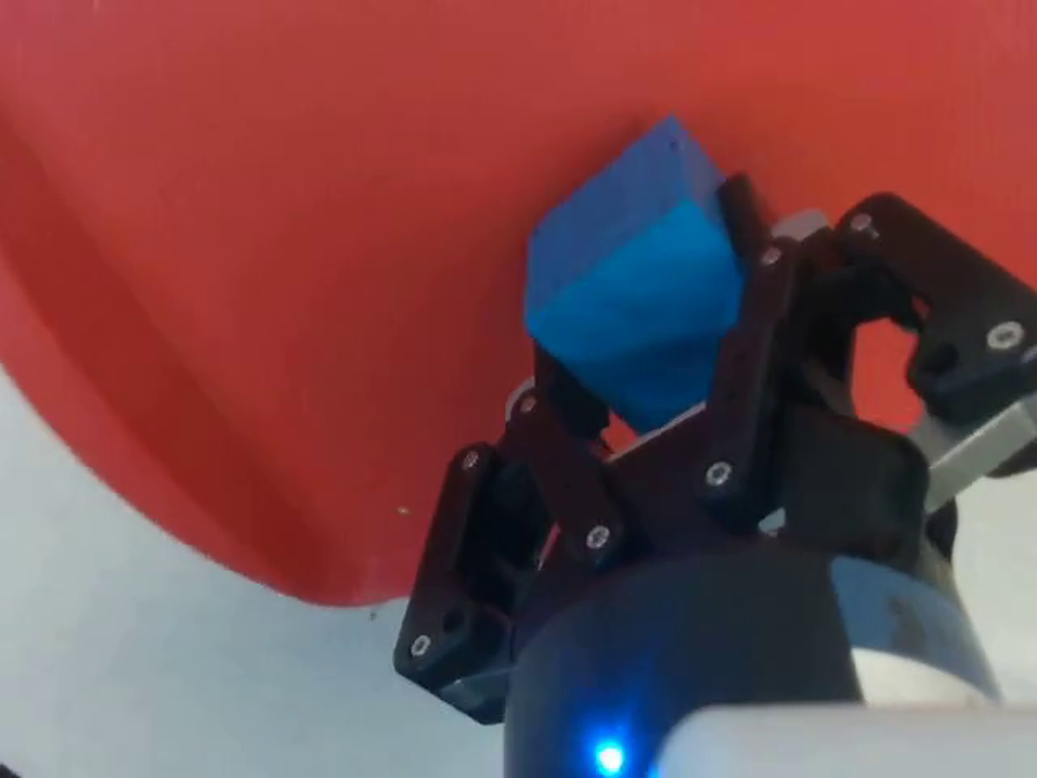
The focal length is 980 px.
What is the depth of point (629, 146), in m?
0.278
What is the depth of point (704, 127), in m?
0.276
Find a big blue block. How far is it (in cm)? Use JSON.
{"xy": [635, 279], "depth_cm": 22.5}
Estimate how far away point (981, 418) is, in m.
0.162
